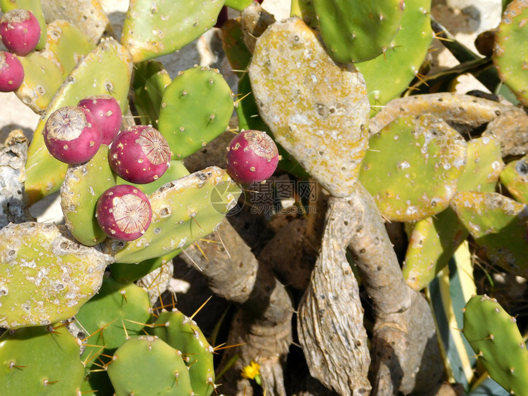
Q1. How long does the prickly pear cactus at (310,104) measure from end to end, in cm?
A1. I'd say 16.1 centimetres.

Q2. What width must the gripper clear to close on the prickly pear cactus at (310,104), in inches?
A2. I'd put it at 3.7 inches.

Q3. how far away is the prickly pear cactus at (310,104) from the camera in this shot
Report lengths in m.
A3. Roughly 0.654 metres.

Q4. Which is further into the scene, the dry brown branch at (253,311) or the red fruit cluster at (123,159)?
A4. the dry brown branch

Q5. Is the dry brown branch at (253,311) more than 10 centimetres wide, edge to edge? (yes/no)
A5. no

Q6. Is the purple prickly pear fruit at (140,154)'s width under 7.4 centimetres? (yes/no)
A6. yes

